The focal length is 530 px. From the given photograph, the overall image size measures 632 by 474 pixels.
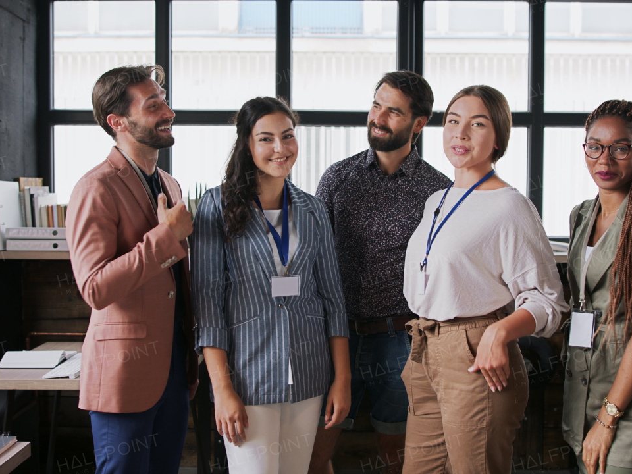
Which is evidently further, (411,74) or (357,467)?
(357,467)

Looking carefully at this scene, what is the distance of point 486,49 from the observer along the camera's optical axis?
340 centimetres

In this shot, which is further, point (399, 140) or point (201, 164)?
point (201, 164)

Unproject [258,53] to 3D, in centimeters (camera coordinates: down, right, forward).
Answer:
(-119, -37, 346)

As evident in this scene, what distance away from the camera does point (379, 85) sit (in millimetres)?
2038

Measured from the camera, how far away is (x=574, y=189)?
3409 millimetres

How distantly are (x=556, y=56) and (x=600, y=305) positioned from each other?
2.49 m

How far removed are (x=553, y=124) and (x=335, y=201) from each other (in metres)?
2.00

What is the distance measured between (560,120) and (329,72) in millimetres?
1522

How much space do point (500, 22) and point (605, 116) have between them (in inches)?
88.2

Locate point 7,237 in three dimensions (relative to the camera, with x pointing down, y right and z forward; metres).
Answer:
(0.01, -1.62, 2.93)

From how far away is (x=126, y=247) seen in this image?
164 centimetres

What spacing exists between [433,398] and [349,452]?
4.95 feet

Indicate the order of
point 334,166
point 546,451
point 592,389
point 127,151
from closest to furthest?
point 592,389 → point 127,151 → point 334,166 → point 546,451

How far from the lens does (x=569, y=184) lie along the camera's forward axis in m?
3.41

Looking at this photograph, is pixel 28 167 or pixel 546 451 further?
pixel 28 167

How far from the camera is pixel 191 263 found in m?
1.63

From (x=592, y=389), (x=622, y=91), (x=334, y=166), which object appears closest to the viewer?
(x=592, y=389)

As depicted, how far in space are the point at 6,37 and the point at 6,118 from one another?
1.50ft

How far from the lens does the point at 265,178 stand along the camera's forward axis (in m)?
1.70

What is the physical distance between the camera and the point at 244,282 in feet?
5.23

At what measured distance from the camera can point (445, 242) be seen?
1481 mm

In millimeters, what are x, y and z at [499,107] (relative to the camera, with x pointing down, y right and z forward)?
(-373, 529, 1488)
